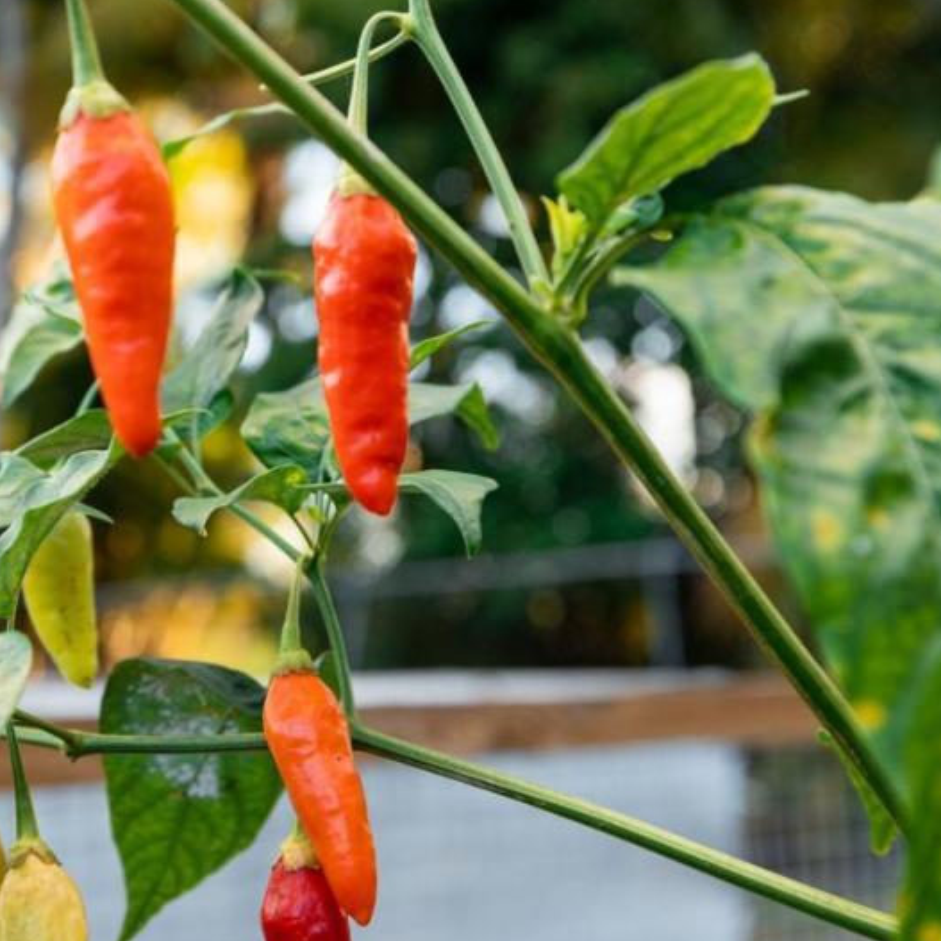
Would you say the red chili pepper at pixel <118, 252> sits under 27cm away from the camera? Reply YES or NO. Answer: NO
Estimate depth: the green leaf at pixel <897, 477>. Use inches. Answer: 11.3in
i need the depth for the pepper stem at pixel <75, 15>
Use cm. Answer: 32.9cm
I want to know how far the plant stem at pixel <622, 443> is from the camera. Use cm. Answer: 33.6cm
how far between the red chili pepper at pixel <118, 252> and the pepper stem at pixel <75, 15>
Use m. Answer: 0.033m
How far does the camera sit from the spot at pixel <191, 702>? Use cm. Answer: 42.5cm
